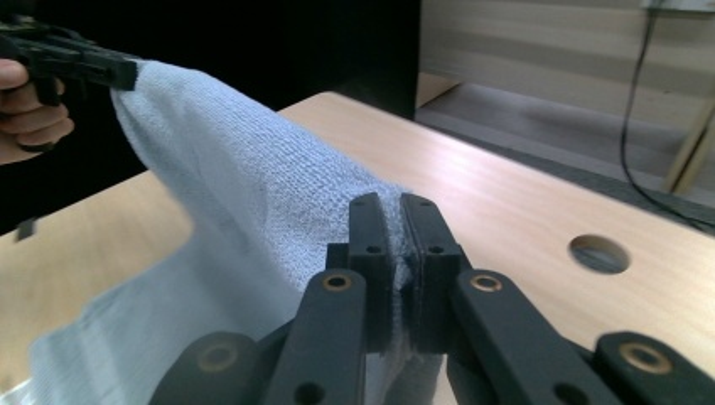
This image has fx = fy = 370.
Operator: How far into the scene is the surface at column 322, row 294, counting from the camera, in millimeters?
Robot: 66
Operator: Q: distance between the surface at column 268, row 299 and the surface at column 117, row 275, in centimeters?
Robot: 19.5
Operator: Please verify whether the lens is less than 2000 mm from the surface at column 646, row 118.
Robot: Yes
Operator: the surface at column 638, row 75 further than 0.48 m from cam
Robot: Yes
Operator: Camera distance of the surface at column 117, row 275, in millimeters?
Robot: 406
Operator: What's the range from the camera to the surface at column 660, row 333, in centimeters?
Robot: 27.5
